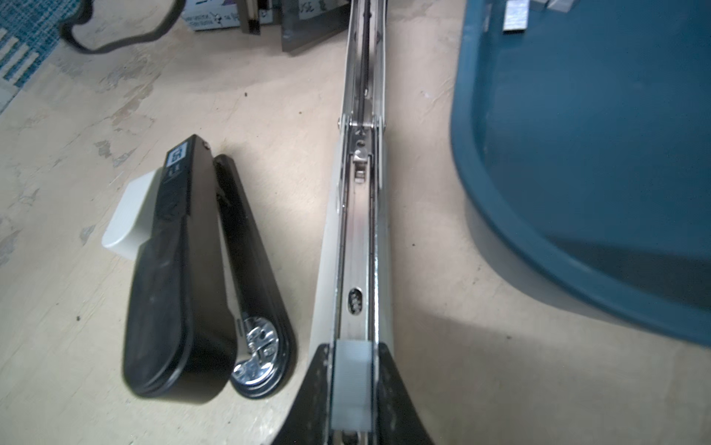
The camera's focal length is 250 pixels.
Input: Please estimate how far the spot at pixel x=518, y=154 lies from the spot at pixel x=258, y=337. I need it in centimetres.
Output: 16.1 cm
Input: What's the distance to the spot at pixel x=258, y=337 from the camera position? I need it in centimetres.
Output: 12.9 cm
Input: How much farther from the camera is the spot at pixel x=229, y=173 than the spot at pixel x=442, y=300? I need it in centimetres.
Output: 6.1 cm
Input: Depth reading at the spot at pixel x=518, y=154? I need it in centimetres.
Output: 12.9 cm
